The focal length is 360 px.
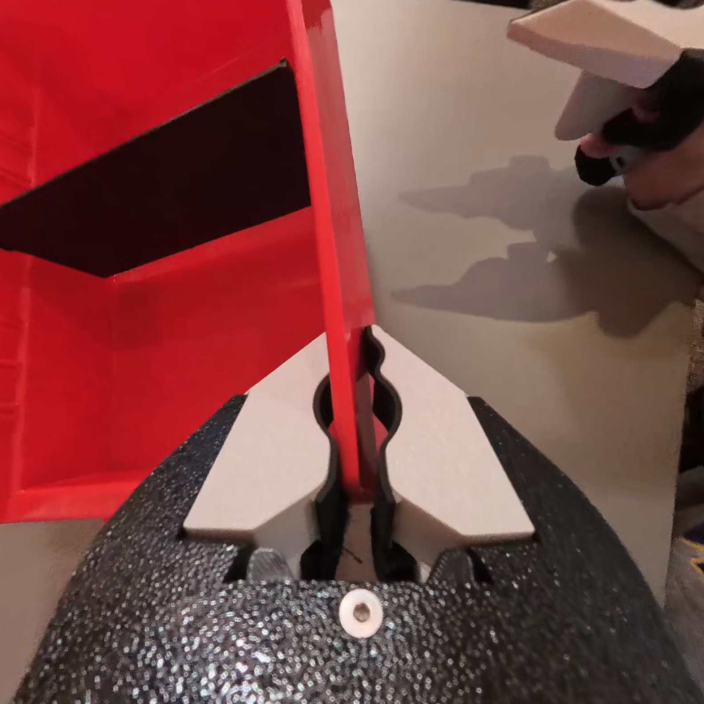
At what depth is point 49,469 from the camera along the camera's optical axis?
0.678ft

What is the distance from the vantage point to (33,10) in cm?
21.8

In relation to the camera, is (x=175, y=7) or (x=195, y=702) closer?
(x=195, y=702)

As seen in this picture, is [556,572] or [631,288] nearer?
[556,572]

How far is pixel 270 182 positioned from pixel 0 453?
0.647ft

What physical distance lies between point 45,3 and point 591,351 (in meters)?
0.388

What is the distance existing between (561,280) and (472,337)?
7.6 cm

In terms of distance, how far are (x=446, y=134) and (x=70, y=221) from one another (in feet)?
0.871

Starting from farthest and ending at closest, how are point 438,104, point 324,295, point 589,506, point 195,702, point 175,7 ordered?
1. point 438,104
2. point 175,7
3. point 324,295
4. point 589,506
5. point 195,702

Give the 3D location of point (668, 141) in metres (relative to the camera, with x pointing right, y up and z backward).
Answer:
(0.152, 0.101, -0.174)

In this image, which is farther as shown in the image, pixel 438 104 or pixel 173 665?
pixel 438 104

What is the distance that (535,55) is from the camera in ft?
1.007

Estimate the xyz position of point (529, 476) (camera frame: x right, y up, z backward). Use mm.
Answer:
(36, -26, -72)

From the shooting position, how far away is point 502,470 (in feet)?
0.243

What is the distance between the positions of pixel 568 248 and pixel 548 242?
14mm

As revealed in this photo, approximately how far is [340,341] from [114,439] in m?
0.217

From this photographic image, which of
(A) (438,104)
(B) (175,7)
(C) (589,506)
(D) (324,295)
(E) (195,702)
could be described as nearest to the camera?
(E) (195,702)

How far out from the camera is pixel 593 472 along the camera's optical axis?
0.214 metres

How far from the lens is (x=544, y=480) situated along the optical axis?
0.072 metres

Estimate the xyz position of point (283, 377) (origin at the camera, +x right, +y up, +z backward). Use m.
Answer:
(-0.019, -0.007, -0.102)

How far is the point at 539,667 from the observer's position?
43 mm

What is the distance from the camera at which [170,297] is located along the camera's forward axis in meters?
0.246

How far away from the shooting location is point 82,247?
21.9 centimetres
